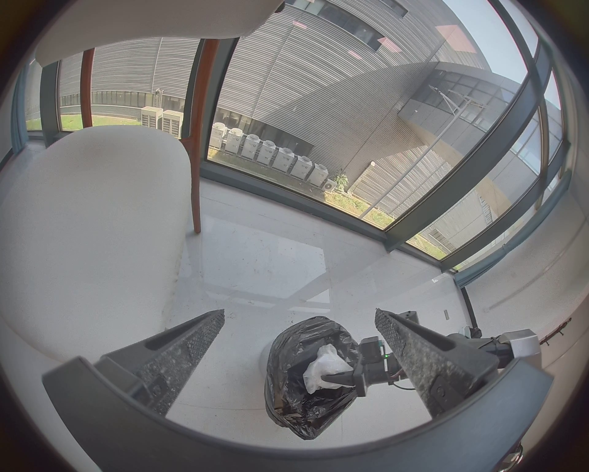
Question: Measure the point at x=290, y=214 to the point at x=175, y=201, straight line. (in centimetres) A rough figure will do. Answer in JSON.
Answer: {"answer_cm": 78}

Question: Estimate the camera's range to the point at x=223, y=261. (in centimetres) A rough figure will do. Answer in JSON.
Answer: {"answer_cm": 59}

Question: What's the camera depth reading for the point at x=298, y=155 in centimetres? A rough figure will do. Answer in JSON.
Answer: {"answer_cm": 77}

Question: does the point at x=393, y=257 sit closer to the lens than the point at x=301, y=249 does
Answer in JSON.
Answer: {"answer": false}

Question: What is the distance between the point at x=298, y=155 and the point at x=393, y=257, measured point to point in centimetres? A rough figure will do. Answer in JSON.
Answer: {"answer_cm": 114}

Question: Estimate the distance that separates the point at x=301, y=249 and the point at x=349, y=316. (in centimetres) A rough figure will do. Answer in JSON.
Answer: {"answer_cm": 42}

